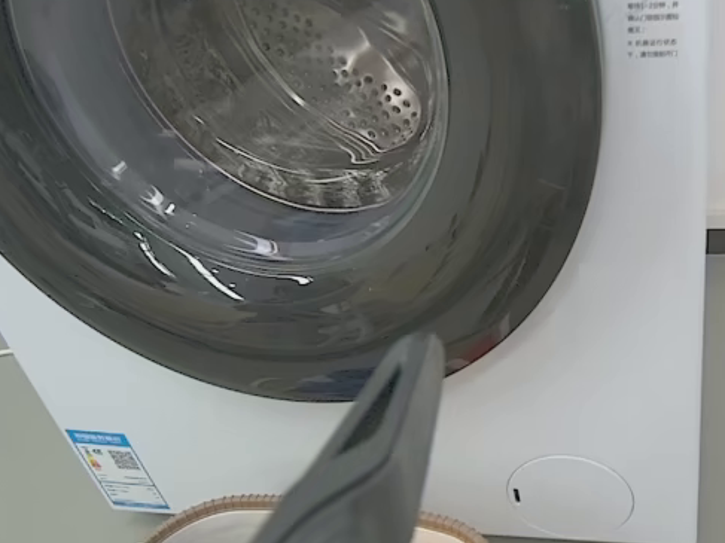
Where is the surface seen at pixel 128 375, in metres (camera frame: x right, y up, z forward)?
(-0.199, -0.093, 0.721)

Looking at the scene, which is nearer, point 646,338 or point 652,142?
point 652,142

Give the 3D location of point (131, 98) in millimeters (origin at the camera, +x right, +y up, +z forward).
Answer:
(-167, 129, 629)

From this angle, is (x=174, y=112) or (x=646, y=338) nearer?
(x=646, y=338)

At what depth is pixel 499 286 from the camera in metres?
0.477

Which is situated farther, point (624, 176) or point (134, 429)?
point (134, 429)

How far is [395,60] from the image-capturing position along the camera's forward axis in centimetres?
51.8

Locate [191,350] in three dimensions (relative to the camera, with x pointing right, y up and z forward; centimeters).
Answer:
(-12.9, -6.3, 62.8)

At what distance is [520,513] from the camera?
0.653m

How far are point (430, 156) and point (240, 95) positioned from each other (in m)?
0.161

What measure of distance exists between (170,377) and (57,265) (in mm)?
135

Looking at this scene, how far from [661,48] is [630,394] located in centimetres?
26.5

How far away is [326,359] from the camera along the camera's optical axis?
1.877ft

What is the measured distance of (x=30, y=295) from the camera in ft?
2.314

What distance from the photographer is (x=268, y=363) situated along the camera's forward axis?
1.972ft

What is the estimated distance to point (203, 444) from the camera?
2.434 feet

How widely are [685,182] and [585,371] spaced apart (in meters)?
0.173

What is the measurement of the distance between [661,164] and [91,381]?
548mm

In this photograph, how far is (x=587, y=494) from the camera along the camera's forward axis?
611mm

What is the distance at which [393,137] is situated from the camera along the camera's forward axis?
554 millimetres

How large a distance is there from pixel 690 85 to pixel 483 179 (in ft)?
0.446

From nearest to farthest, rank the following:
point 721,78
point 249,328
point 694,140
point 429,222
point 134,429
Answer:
point 694,140 < point 429,222 < point 249,328 < point 134,429 < point 721,78

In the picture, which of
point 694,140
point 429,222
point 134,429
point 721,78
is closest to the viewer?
point 694,140
